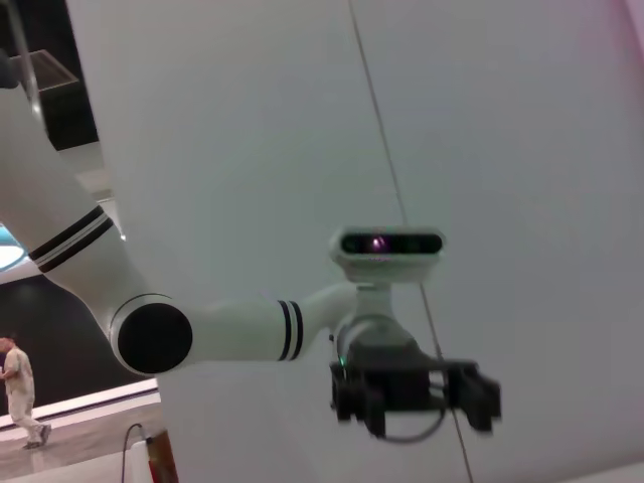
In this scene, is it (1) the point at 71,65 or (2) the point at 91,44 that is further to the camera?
(1) the point at 71,65

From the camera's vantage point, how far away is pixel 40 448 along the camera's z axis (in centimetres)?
426.0

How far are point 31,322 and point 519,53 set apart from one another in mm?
4578

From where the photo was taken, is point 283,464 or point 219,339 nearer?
point 219,339

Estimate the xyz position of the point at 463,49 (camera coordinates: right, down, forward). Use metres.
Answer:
(0.188, -0.270, 0.856)

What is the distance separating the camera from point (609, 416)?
833mm

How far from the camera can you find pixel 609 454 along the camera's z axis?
2.723 ft

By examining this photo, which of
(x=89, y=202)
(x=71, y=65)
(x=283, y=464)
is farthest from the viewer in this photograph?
(x=71, y=65)

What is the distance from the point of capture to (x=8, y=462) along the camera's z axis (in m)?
4.051

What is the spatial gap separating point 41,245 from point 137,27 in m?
0.483

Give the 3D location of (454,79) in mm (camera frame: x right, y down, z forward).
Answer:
(175, -228, 852)

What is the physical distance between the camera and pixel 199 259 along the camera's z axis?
2.712 feet

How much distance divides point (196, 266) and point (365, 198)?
24.8 cm

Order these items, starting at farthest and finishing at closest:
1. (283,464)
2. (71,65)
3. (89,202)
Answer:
(71,65)
(283,464)
(89,202)

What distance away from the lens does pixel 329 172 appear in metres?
0.838

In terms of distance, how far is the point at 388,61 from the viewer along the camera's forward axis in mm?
851

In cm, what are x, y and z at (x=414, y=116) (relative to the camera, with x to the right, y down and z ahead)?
(11.8, -17.7, 84.7)

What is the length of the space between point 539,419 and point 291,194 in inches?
17.86

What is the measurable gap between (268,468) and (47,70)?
3.589 m

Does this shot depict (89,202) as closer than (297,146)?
Yes

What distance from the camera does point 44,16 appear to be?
11.414 feet

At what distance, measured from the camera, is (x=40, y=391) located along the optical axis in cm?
459.4

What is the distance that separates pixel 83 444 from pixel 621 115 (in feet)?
13.695
